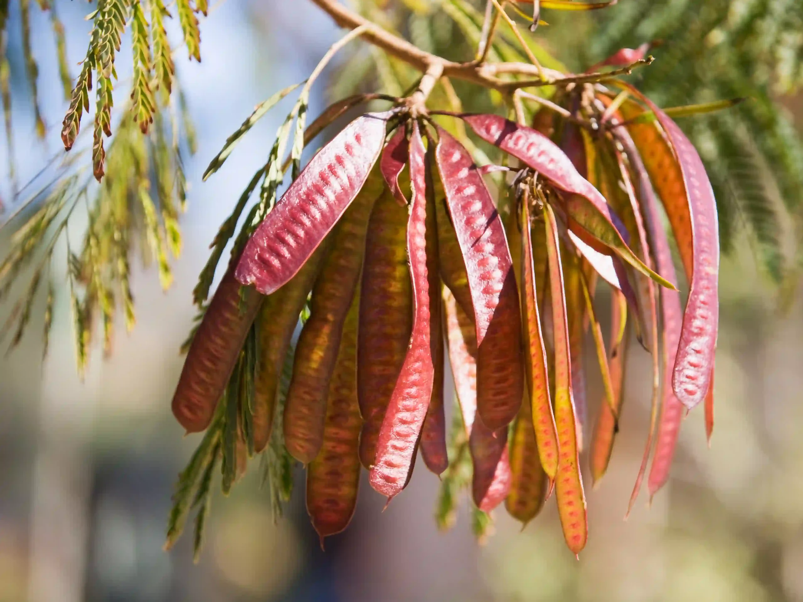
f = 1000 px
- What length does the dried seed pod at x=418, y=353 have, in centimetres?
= 12.6
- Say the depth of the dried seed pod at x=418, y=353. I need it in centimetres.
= 33.7
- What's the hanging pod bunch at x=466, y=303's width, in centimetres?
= 21.6
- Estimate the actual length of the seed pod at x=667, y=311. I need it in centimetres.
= 14.4
